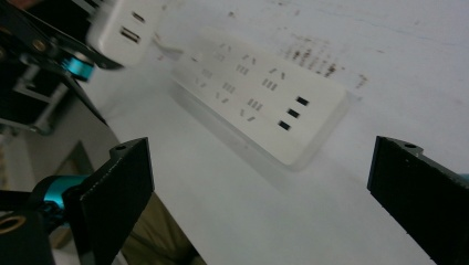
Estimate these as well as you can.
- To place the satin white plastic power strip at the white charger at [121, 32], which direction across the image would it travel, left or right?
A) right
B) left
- B) left
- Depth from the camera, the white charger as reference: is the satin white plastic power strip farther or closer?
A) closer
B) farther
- B) farther
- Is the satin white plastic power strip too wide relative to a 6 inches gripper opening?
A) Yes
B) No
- B) No
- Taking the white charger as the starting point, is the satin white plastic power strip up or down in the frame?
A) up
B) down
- B) down
